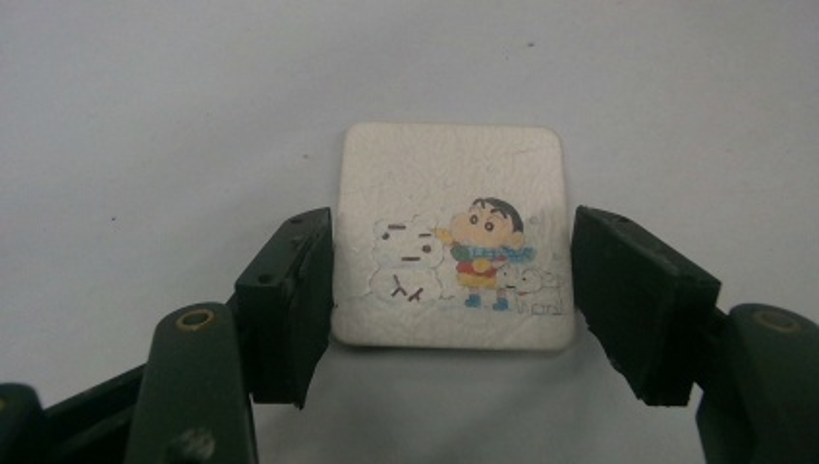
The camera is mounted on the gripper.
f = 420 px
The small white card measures 5 centimetres across.
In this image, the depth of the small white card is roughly 9 centimetres.
